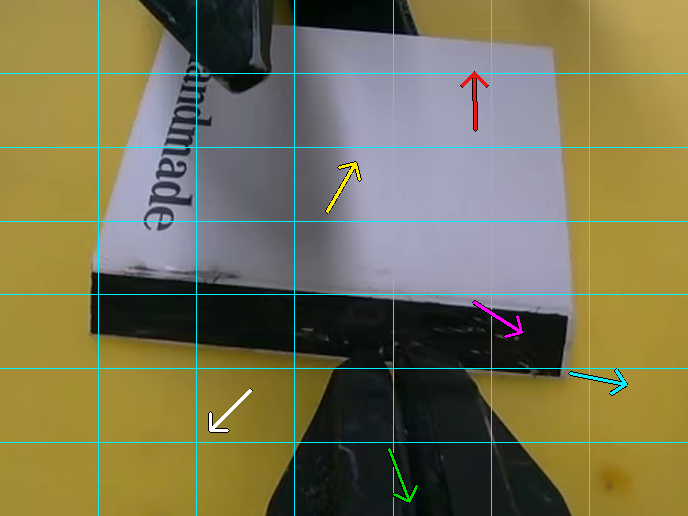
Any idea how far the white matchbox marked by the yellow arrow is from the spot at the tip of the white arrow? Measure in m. 0.057 m.
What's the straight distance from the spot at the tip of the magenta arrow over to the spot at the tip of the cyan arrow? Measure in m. 0.019 m.
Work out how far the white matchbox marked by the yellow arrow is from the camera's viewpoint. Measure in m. 0.121 m.
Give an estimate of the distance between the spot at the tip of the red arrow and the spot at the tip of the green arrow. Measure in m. 0.106 m.
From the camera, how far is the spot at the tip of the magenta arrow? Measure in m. 0.103 m.
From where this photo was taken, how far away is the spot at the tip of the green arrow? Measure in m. 0.062 m.
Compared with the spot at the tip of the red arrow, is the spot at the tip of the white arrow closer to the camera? Yes.
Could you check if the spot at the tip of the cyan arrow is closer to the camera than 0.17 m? Yes.
